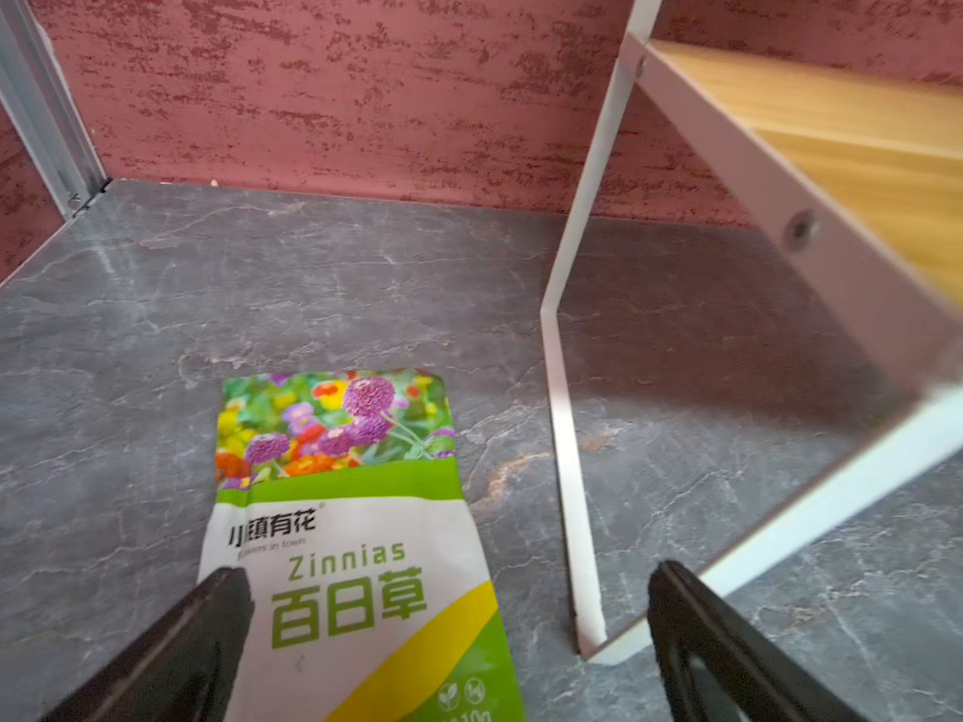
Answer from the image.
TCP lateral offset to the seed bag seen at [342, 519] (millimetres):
left by 45
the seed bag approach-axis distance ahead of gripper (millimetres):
67
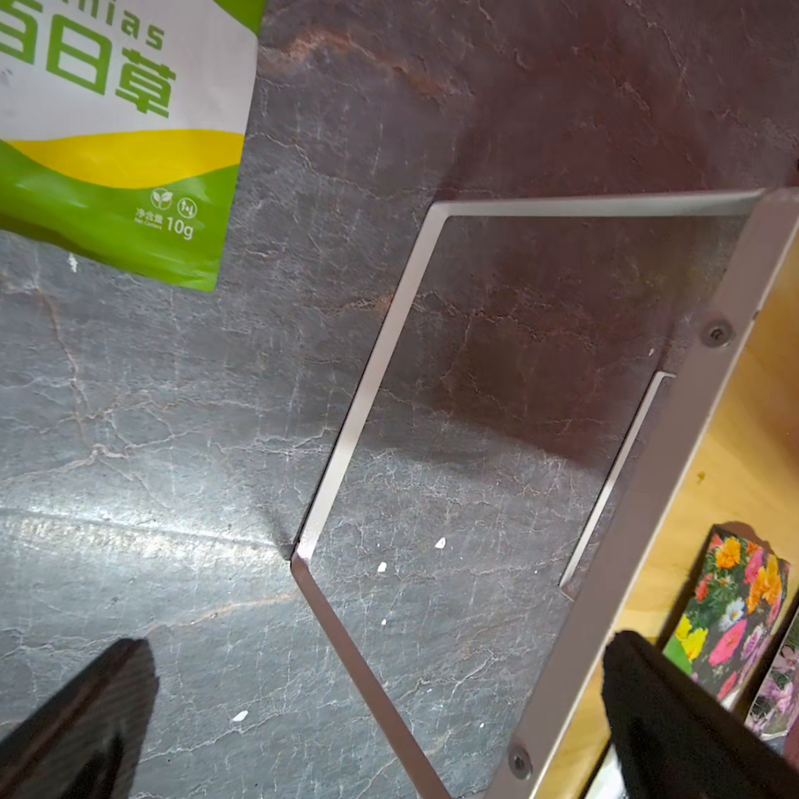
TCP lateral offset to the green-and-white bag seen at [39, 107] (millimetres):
left by 112
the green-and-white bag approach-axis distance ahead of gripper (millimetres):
117
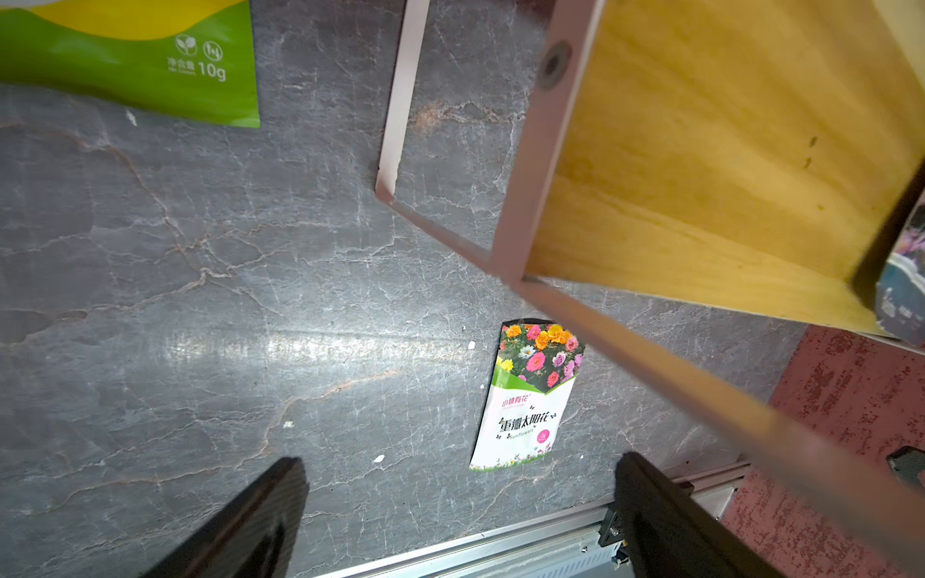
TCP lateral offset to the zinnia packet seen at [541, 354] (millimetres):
right by 76
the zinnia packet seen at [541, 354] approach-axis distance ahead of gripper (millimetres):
178
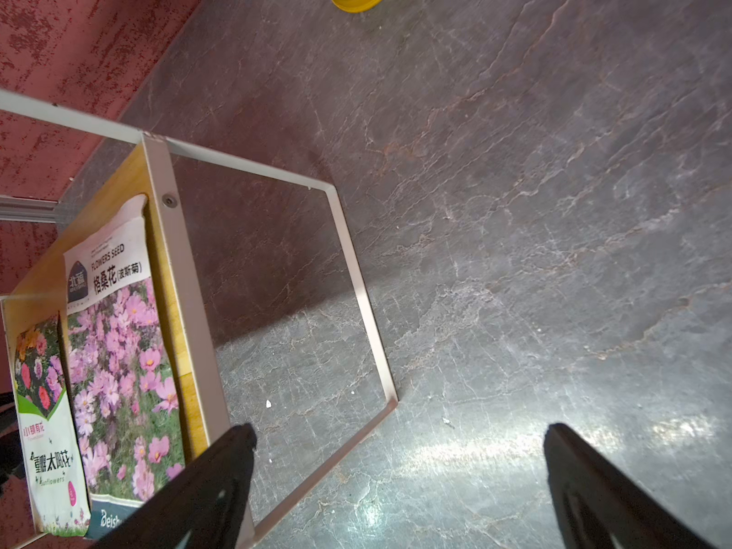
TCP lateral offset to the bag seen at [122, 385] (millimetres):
left by 153
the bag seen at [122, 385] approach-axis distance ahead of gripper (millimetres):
63
